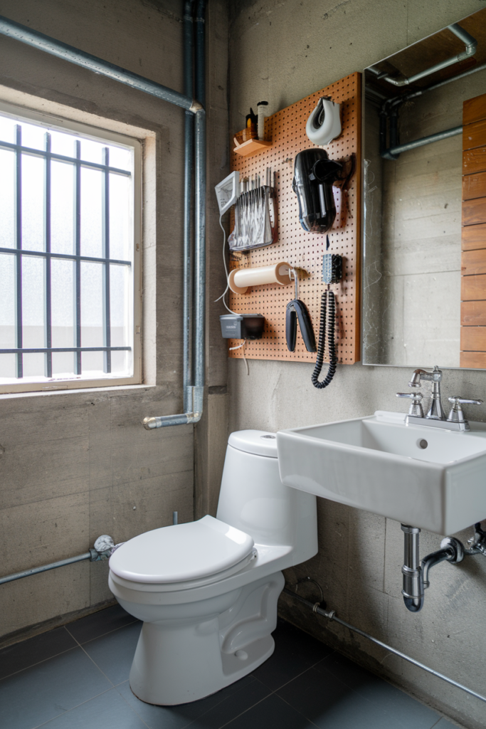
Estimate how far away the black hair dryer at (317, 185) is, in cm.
166.9
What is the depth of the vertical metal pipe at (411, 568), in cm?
125.3
